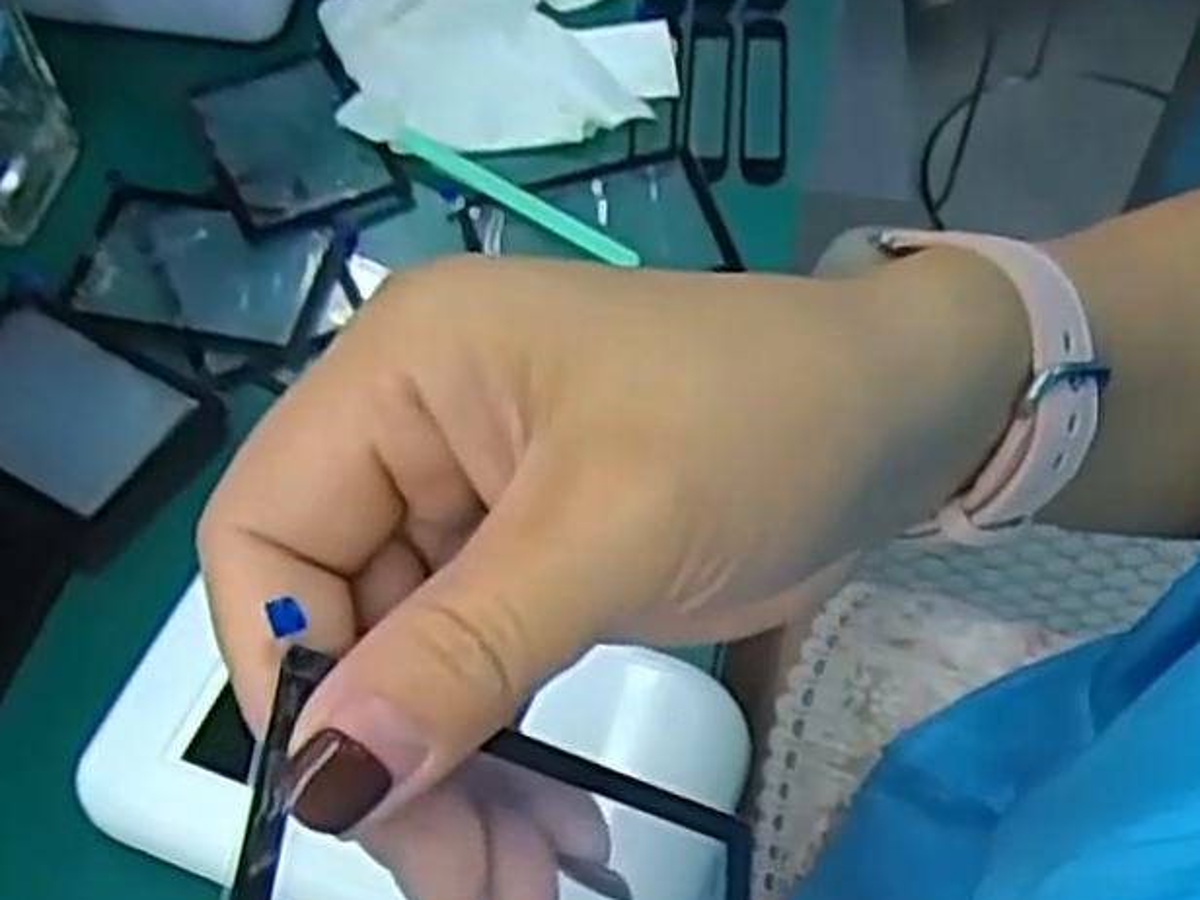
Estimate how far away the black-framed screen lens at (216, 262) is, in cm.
44.4
